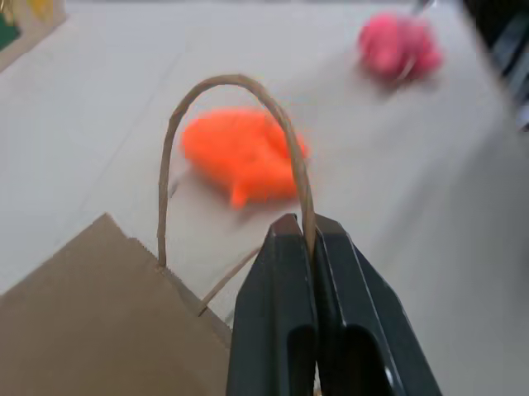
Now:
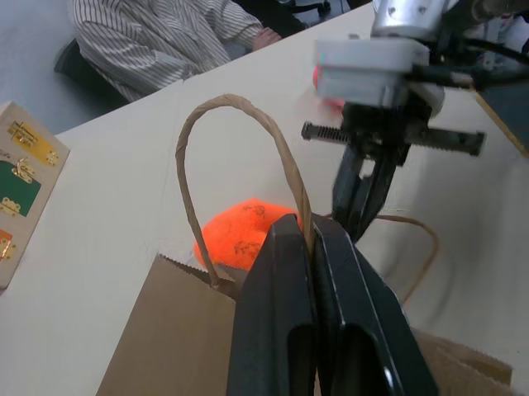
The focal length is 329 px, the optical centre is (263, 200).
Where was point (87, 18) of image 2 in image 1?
out of view
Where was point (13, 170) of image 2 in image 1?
out of view
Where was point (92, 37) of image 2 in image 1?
out of view
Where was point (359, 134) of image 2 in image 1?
moved
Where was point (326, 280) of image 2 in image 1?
on the gripper
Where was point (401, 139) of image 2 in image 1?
moved
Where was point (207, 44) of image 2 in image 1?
out of view
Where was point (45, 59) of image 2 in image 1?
out of view
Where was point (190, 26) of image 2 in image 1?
out of view
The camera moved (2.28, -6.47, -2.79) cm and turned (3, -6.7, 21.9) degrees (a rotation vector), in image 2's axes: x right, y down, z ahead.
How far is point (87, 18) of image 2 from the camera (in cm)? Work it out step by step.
In image 1: out of view, so can't triangulate
Depth by eye ≈ 81.4 cm
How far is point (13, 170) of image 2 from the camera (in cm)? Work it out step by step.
In image 1: out of view, so can't triangulate
Depth by eye ≈ 58.9 cm
